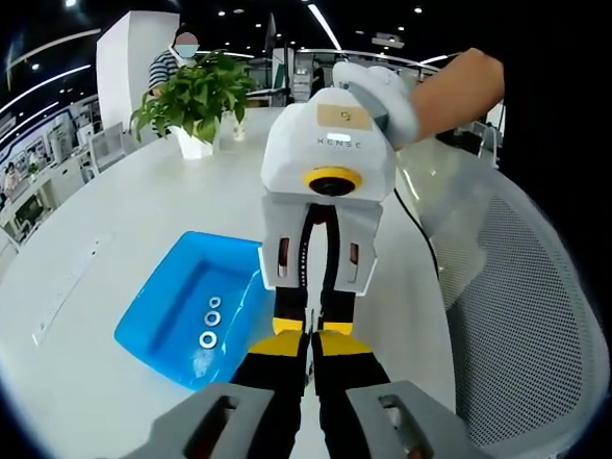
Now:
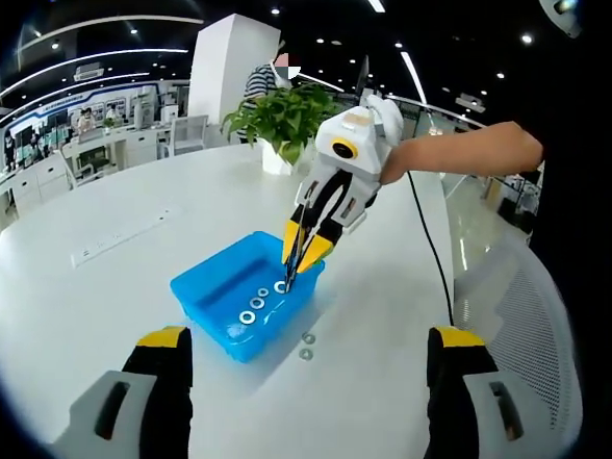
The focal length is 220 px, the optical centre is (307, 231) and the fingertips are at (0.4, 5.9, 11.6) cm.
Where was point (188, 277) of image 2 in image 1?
[130, 318]
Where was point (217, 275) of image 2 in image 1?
[159, 302]
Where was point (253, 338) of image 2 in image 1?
[222, 370]
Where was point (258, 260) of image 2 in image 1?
[198, 265]
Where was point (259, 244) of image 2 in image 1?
[193, 245]
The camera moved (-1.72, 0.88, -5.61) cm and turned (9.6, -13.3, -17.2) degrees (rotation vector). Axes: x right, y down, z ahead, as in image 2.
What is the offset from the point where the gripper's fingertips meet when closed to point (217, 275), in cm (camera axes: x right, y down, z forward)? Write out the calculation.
Same point in image 1: (159, 302)
Lens distortion: noticeable, but triangulation still works here
Corrected for the turn = (159, 302) rotated by (-9.6, 13.3, 17.2) degrees = (201, 295)
Shift in y = 295 - 275 = 20 px
Pixels from centre = 295 - 231 = 64 px
Depth = (focal length · move down - pixels from centre · move ahead) / shift = (220 · 0.88 - 64 · (-5.61)) / 20 = (193.6 - (-359.04)) / 20 = 552.64 / 20 = 27.6 cm
Right of the camera ≈ -12.3 cm
Down from the camera ≈ 5.9 cm
From the fingertips = (right, down, depth) - fingertips = (-12.3, 5.9, 27.6) - (0.4, 5.9, 11.6) = (-12.7, 0.0, 16.0) cm
Is that point where the fingertips would close? no
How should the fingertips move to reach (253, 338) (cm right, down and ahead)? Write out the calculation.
Same point in image 1: (222, 370)
Lens distortion: too large to triangulate
Depth by eye ≈ 18.6 cm
Right of the camera ≈ -5.1 cm
Down from the camera ≈ 10.1 cm
From the fingertips = (right, down, depth) - fingertips = (-5.1, 10.1, 18.6) - (0.4, 5.9, 11.6) = (-5.5, 4.2, 7.0) cm
Is that point where the fingertips would close? no
